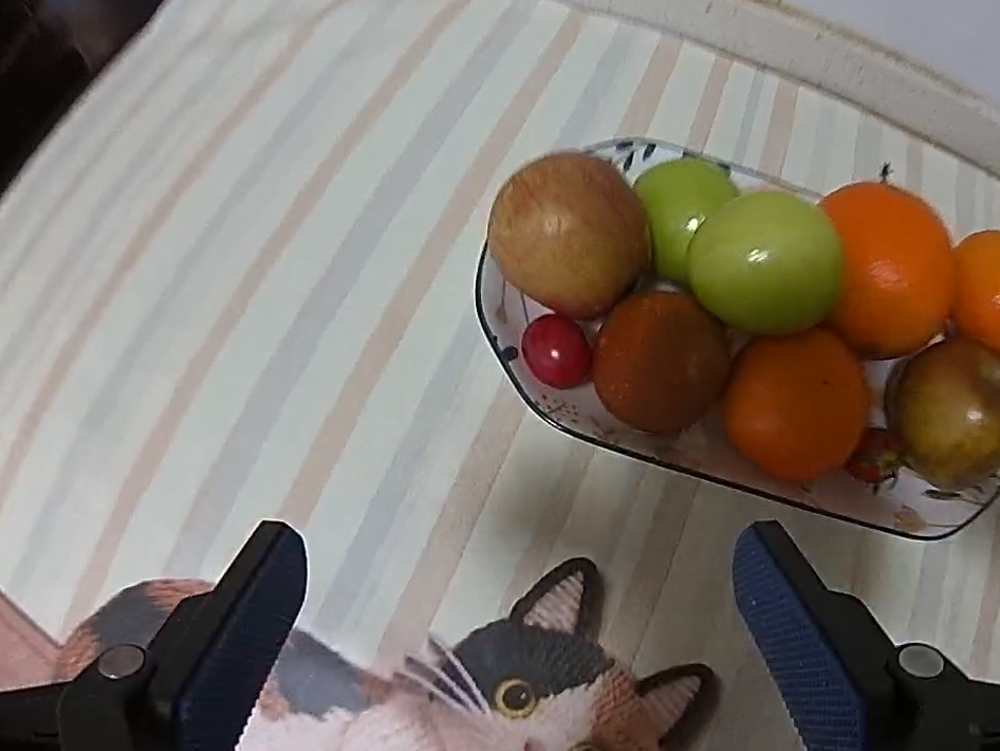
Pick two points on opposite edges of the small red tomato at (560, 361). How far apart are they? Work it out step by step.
True span ≈ 3.0 cm
Edge pixels: (539, 318), (574, 388)
Span in pixels = √((574 - 539)² + (388 - 318)²) = 78 px
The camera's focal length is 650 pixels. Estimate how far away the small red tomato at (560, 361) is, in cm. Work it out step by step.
Depth = focal length × true span / span in pixels = 650 × 3.0 / 78 = 25.0 cm
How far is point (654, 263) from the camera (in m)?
0.259
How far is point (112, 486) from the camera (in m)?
0.258
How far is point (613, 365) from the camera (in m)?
0.234
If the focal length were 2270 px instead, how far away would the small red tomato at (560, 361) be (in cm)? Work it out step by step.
Depth = focal length × true span / span in pixels = 2270 × 3.0 / 78 = 87.3 cm
